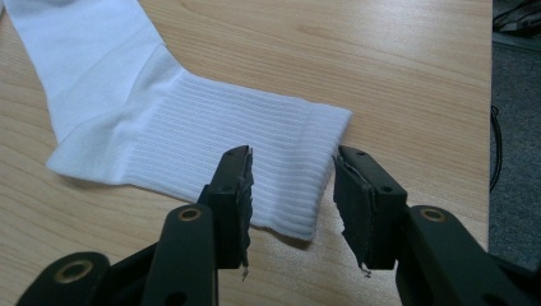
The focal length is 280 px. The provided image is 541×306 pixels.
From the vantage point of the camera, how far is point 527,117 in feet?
3.015

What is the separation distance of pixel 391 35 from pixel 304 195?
4.91 inches

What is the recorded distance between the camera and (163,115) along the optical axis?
0.159 meters

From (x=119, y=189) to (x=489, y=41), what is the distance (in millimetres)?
234

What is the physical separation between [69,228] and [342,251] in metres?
0.135

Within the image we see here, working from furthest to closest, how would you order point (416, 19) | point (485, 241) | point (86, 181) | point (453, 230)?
point (416, 19) → point (86, 181) → point (485, 241) → point (453, 230)

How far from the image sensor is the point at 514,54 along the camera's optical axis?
40.86 inches

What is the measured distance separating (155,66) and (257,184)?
4.11 inches

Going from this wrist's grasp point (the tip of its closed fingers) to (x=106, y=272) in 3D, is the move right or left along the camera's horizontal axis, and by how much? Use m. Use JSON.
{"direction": "left", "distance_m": 0.041}

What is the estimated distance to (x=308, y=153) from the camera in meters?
0.137

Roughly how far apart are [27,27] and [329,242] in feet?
0.856

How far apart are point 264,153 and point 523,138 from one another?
1.110 metres

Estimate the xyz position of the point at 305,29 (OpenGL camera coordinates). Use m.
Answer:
(0.024, 0.083, -0.185)

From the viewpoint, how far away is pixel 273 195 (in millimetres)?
135

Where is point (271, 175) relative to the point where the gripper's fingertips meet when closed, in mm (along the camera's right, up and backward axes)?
(-8, -3, -27)

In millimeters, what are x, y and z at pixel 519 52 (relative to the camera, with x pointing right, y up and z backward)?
(944, 380, -1038)

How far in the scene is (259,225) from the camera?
132 mm

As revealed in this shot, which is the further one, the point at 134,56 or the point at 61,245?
the point at 134,56

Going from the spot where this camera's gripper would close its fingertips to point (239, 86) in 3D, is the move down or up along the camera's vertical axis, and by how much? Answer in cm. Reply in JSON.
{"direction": "up", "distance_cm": 4.8}

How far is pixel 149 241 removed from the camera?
133 millimetres

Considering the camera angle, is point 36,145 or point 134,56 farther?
point 134,56

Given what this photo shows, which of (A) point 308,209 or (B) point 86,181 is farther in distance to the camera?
(B) point 86,181

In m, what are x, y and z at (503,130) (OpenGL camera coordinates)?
(0.772, 0.076, -0.906)

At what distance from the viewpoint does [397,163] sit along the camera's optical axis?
0.464 feet

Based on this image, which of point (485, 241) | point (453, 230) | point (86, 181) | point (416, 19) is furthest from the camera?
point (416, 19)

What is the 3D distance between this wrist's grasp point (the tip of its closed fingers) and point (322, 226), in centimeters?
3.7

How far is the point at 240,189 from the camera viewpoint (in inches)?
3.00
